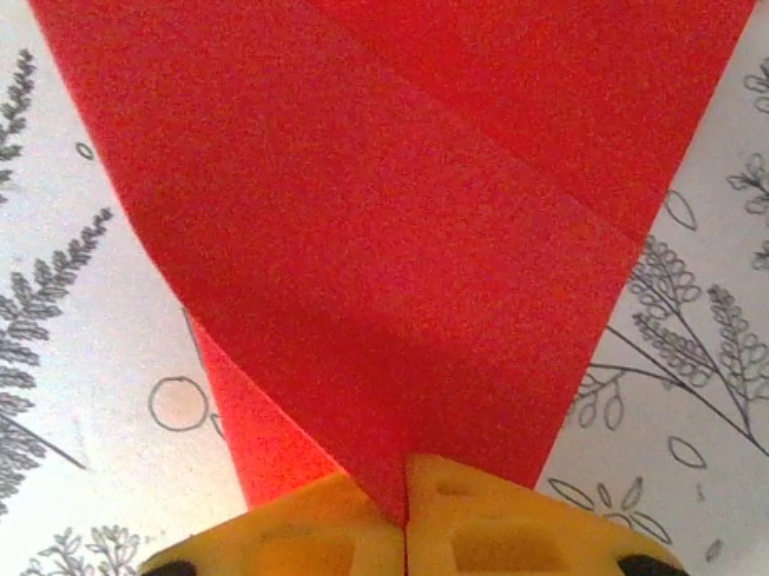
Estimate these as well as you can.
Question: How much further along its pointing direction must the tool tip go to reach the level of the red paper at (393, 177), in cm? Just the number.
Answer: 2.4

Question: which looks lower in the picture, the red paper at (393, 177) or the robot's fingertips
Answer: The robot's fingertips.

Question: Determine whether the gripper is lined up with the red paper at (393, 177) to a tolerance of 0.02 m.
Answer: Nope.

